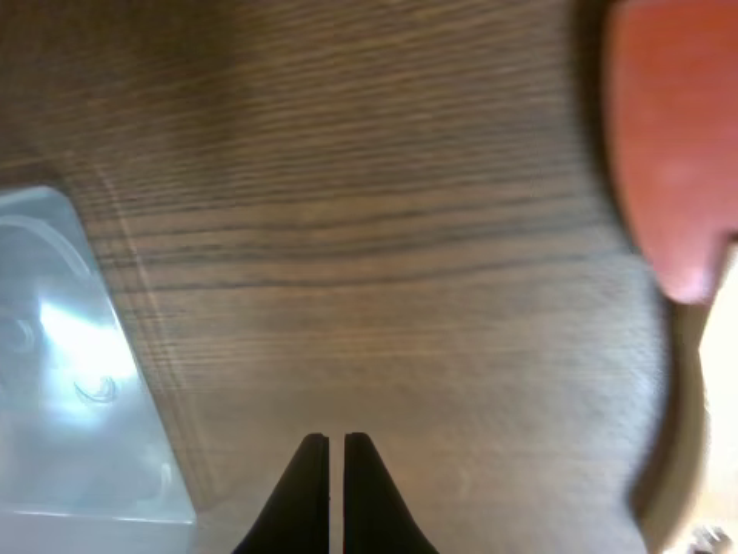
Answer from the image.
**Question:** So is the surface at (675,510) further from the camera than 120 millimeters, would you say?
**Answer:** Yep

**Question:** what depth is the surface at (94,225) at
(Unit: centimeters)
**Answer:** Close to 16.7 centimeters.

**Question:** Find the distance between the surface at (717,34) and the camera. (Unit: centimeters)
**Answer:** I'd say 11.0 centimeters.

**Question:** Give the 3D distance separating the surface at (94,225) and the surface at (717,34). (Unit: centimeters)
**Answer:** approx 18.1 centimeters

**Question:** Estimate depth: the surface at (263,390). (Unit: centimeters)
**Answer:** Somewhere near 18.7 centimeters.

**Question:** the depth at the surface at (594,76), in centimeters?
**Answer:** I'd estimate 12.9 centimeters.

